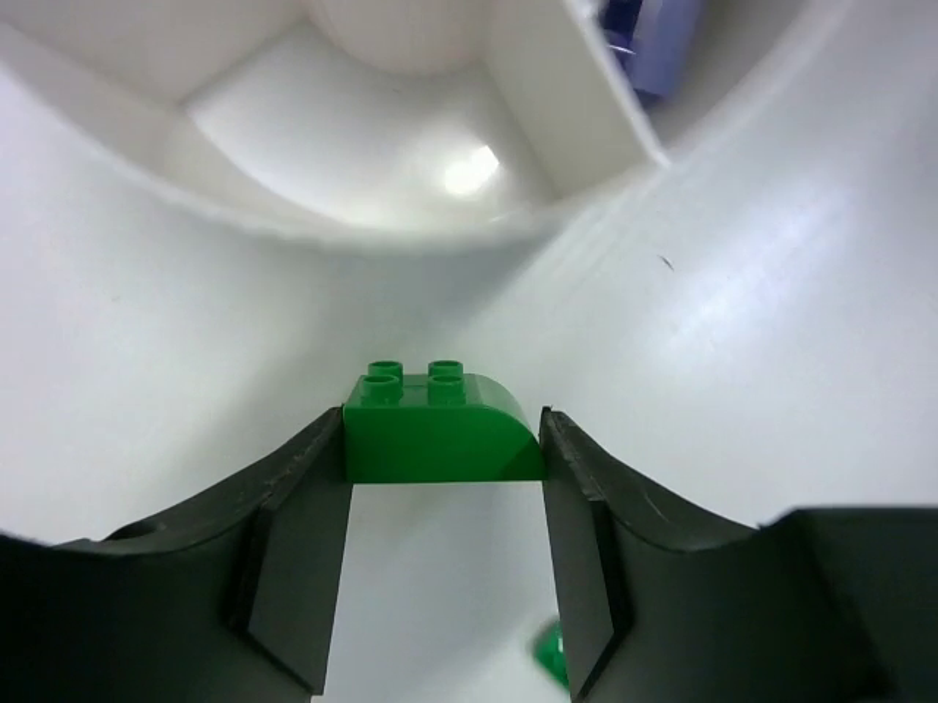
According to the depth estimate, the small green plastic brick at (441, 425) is 13.1 cm from the camera.
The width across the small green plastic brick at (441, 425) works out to 4.1 cm.
